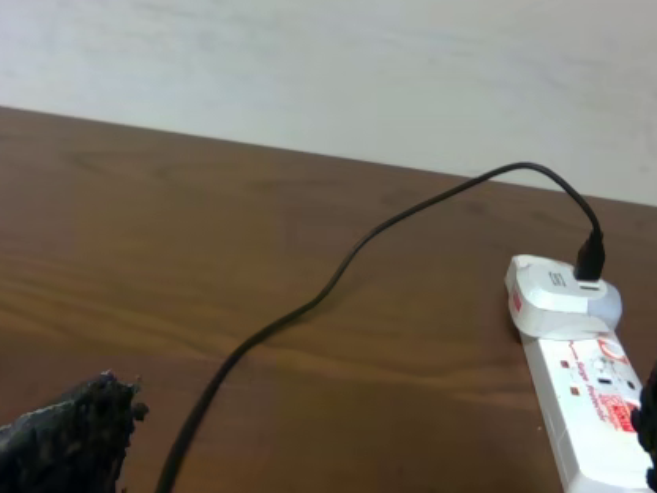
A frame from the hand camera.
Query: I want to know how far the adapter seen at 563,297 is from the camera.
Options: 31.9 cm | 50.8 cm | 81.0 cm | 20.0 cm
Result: 31.9 cm
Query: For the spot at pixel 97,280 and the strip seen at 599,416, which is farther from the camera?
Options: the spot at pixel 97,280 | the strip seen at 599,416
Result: the spot at pixel 97,280
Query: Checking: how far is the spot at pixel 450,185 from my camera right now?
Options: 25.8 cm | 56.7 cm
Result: 56.7 cm
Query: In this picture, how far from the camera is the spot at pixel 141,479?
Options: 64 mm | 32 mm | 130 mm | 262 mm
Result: 262 mm
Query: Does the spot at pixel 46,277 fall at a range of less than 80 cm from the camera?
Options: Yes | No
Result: Yes
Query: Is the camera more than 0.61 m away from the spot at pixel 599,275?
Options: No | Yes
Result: No
